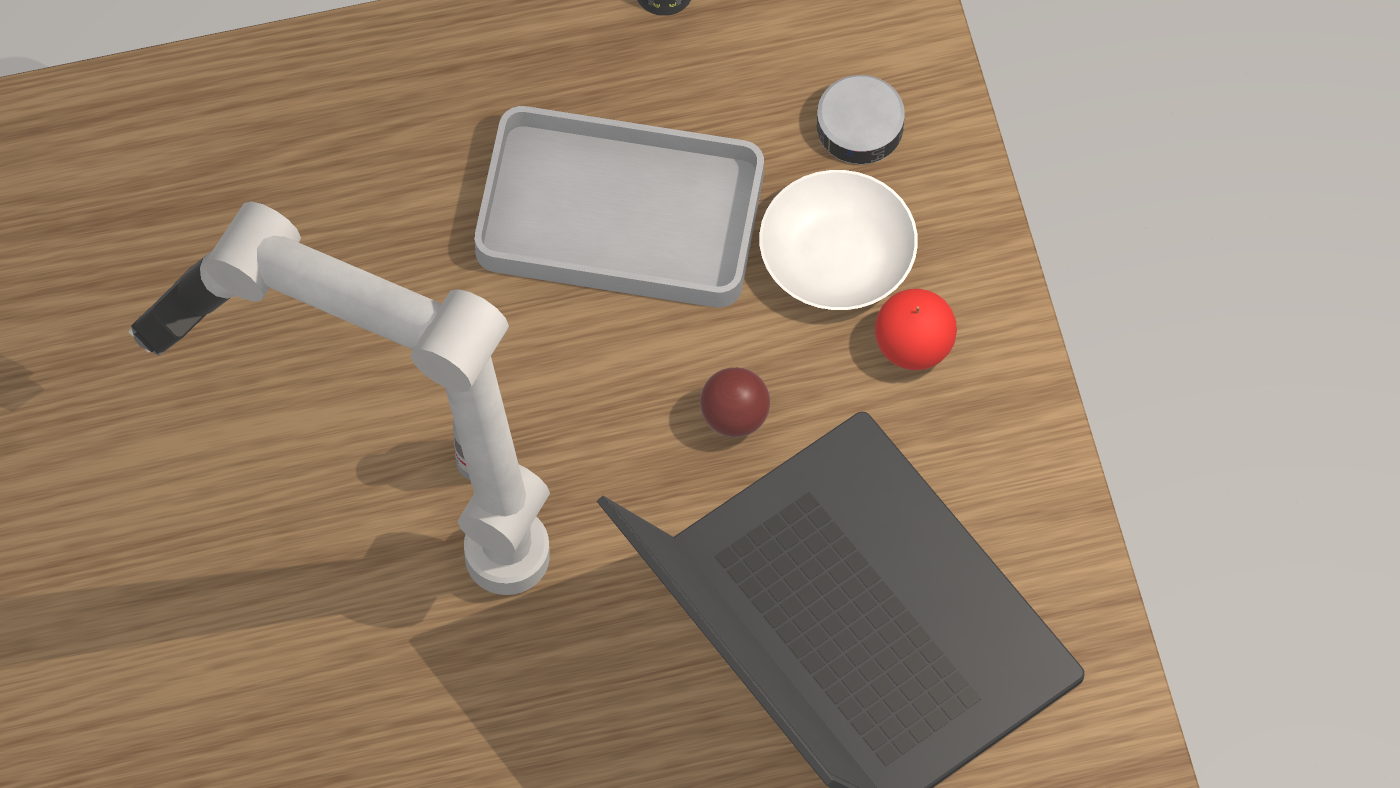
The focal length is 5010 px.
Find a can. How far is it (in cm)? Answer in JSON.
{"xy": [860, 119], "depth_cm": 487.0}
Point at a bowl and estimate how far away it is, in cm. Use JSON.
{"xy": [838, 240], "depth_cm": 484.6}
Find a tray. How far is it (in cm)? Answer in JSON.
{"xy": [619, 206], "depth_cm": 486.2}
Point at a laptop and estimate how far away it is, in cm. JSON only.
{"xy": [861, 613], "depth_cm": 466.6}
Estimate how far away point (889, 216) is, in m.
4.844
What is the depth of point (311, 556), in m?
4.701
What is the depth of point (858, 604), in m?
4.669
